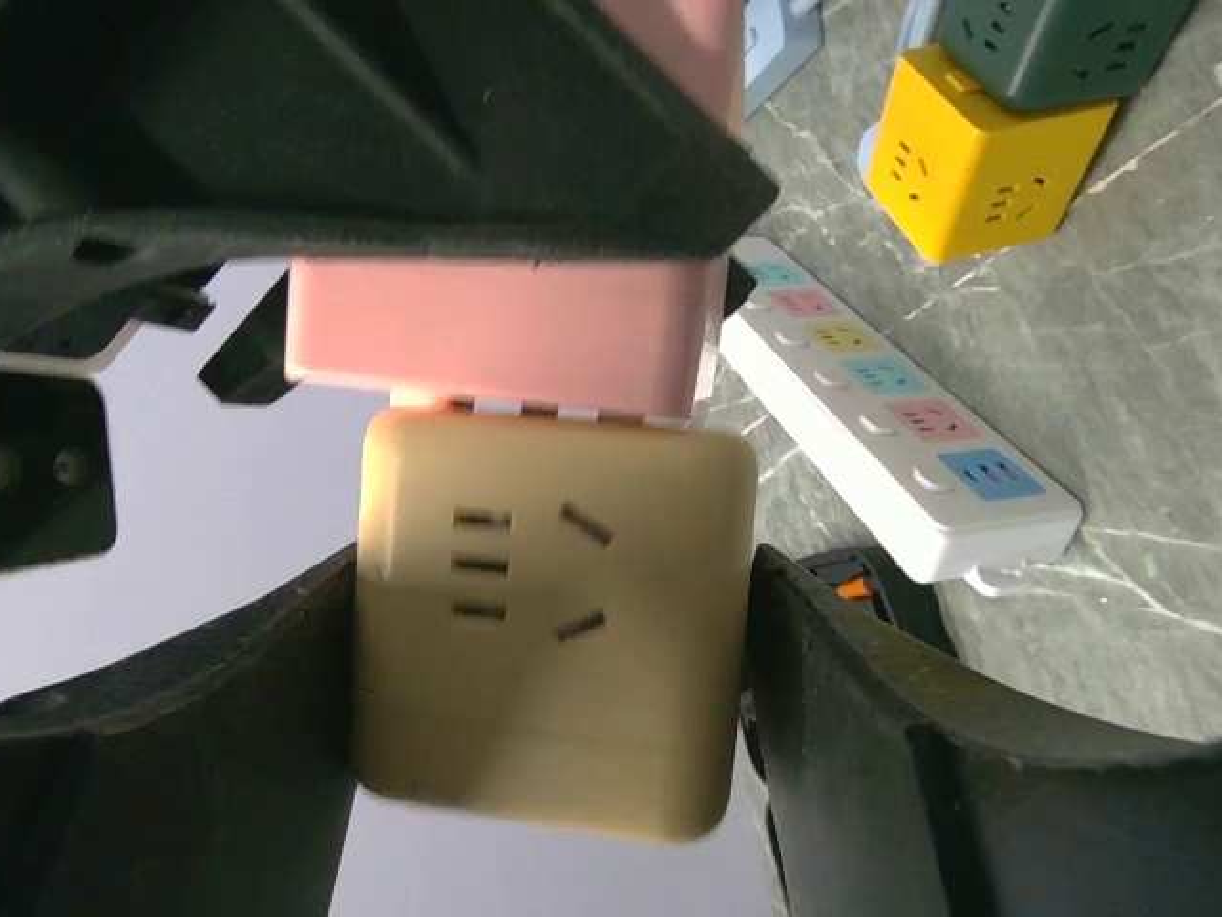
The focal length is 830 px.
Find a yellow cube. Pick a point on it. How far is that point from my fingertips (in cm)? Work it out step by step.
Where the fingertips would meet: pixel (567, 560), depth ~ 14.9 cm
Yellow cube: pixel (976, 167), depth ~ 29.2 cm
Forward = object depth - fingertip depth = 29.2 - 14.9 = 14.3 cm
Right of the fingertips ~ 14.0 cm
Down from the fingertips ~ -12.3 cm
Straight-line distance = sqrt(forward**2 + right**2 + down**2) = sqrt(14.3**2 + 14.0**2 + (-12.3)**2) = 23.5 cm
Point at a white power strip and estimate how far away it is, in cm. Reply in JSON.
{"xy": [965, 511], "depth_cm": 32.7}
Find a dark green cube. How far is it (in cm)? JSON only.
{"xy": [1056, 52], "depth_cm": 26.7}
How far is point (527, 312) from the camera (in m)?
0.109
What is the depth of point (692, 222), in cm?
10.1
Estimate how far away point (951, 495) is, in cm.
33.6
